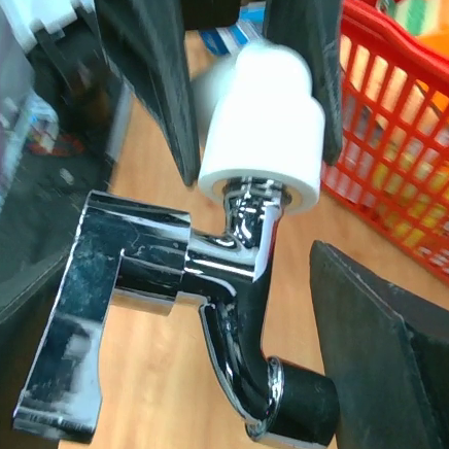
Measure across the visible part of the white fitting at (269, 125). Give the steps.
Actual size ~ 3.5 cm
Opposite edges: (212, 116), (323, 135)
Apparent size = sqrt((323 - 212)**2 + (135 - 116)**2) = 113 px
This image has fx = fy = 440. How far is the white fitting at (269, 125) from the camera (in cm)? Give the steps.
Distance = focal length * actual size / apparent size = 440 * 3.5 / 113 = 13.6 cm
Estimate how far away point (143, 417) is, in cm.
37.8
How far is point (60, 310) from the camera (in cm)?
10.3
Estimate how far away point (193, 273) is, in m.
0.113
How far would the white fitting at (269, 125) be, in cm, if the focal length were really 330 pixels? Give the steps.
Distance = focal length * actual size / apparent size = 330 * 3.5 / 113 = 10.2 cm
